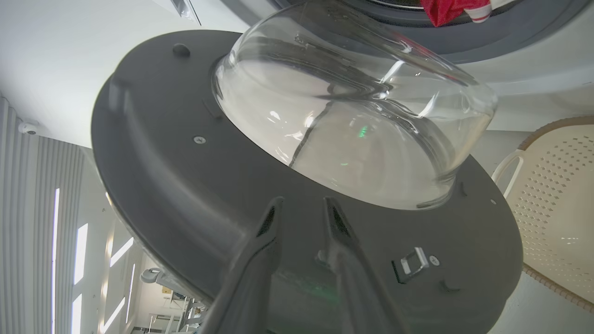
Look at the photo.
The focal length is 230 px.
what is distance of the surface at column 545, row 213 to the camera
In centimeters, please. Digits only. 36.1
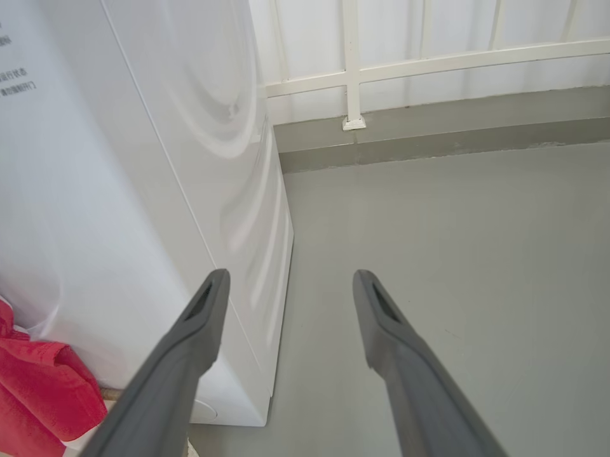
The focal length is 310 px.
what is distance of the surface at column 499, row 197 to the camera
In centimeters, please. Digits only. 74.0
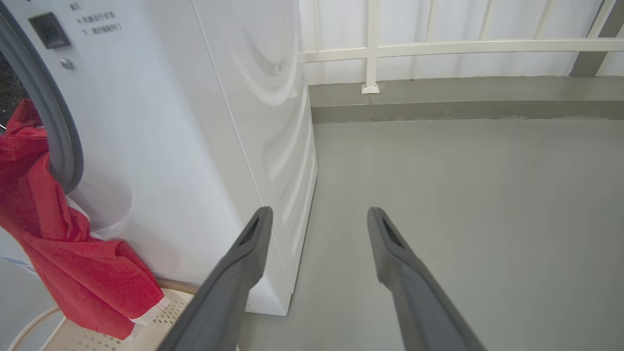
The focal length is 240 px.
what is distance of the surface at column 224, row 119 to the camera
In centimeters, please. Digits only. 21.1
